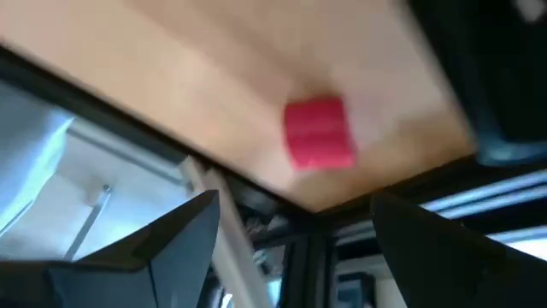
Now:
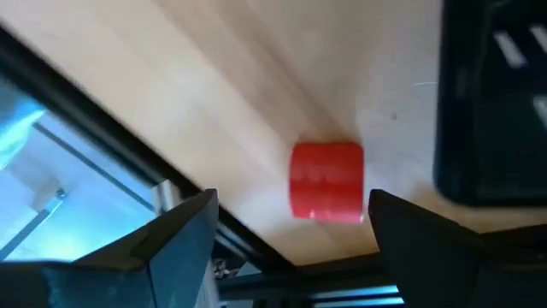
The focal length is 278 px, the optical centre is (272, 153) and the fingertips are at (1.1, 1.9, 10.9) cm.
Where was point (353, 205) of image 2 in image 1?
[344, 149]
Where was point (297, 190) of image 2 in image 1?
[295, 144]
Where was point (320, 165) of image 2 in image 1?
[309, 120]
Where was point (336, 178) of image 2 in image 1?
[324, 129]
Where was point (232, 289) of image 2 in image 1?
[266, 240]
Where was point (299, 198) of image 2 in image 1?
[299, 151]
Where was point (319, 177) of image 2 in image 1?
[309, 131]
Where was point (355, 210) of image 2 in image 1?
[347, 152]
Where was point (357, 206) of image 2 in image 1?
[348, 149]
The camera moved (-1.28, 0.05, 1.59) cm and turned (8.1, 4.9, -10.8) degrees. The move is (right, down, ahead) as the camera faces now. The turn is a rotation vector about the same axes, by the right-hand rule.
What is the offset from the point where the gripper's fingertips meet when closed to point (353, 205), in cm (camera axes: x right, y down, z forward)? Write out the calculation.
Match in image 1: (344, 149)
Lens distortion: small
Corrected for the turn = (344, 149) rotated by (-8.1, -4.9, 10.8) degrees = (316, 199)
Disparity in x = 316 - 353 = -37 px
Pixels from centre = 316 - 272 = 44 px
Depth = (focal length * move right - pixels from centre * move ahead) / disparity = (278 * (-1.28) - 44 * 1.59) / (-37) = (-355.84 - 69.96) / (-37) = -425.8 / (-37) = 11.5 cm
Right of the camera = (x - centre x) * depth / focal length = (353 - 272) * 11.5 / 278 = 3.4 cm
Down from the camera = (y - centre y) * depth / focal length = (205 - 153) * 11.5 / 278 = 2.2 cm
From the fingertips = (right, down, depth) - fingertips = (3.4, 2.2, 11.5) - (1.1, 1.9, 10.9) = (2.3, 0.3, 0.6) cm
Is that point where the fingertips would close? maybe
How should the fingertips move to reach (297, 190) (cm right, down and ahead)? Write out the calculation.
Match in image 1: (295, 144)
Lens distortion: small
Corrected for the turn = (295, 144) rotated by (-8.1, -4.9, 10.8) degrees = (269, 185)
Disparity in x = 269 - 297 = -28 px
Pixels from centre = 269 - 272 = -3 px
Depth = (focal length * move right - pixels from centre * move ahead) / disparity = (278 * (-1.28) - (-3) * 1.59) / (-28) = (-355.84 - (-4.77)) / (-28) = -351.07 / (-28) = 12.5 cm
Right of the camera = (x - centre x) * depth / focal length = (297 - 272) * 12.5 / 278 = 1.1 cm
Down from the camera = (y - centre y) * depth / focal length = (190 - 153) * 12.5 / 278 = 1.7 cm
From the fingertips = (right, down, depth) - fingertips = (1.1, 1.7, 12.5) - (1.1, 1.9, 10.9) = (0.0, -0.2, 1.6) cm
Is that point where the fingertips would close? no
